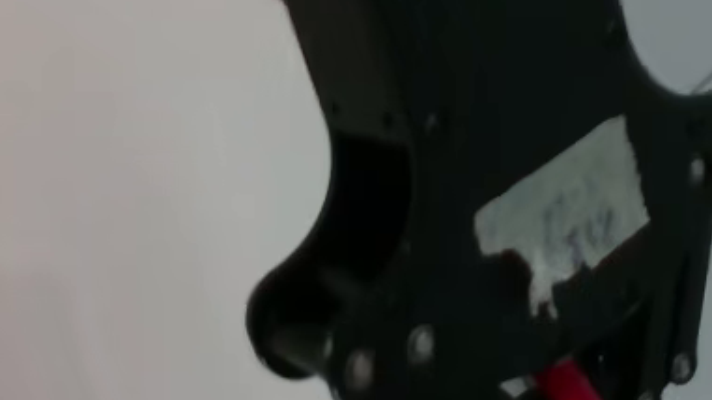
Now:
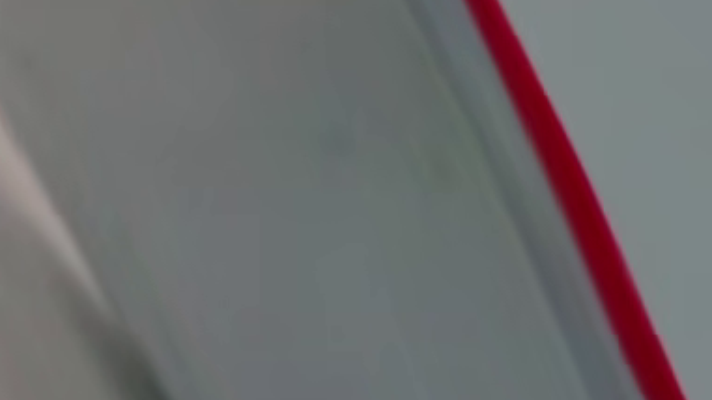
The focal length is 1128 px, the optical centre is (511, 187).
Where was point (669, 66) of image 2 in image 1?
out of view
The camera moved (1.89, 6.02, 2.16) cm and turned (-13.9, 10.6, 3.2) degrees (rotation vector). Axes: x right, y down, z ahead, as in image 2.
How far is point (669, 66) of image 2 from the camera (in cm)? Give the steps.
Same point in image 1: out of view, so can't triangulate
Estimated depth ≈ 35.9 cm
